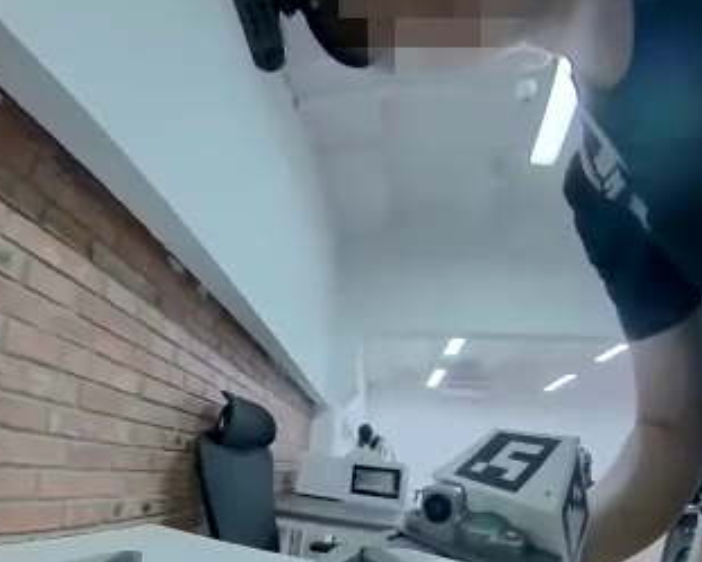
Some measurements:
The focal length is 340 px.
- Pixel <323, 287> or pixel <538, 299>: which one is farther away from the camera?
(1) pixel <538, 299>
(2) pixel <323, 287>
- 1
- Which of pixel <332, 405> and pixel <319, 387> is at the greater distance from the camera?
(1) pixel <319, 387>
(2) pixel <332, 405>
- 2
- which one is more distant pixel <396, 188> or pixel <479, 384>
(1) pixel <479, 384>
(2) pixel <396, 188>
- 1
- What is the depth value of pixel <407, 215>?
(1) 3.32 m
(2) 1.75 m
- 1
- distance pixel <407, 215> and pixel <319, 387>
(1) 1.89 m
(2) 3.05 m
(3) 0.72 m
(4) 1.17 m
- 1
- Tell me the distance between pixel <332, 405> and pixel <323, 287>.
(1) 0.79 m
(2) 1.65 m
(3) 0.55 m
(4) 1.14 m
- 4
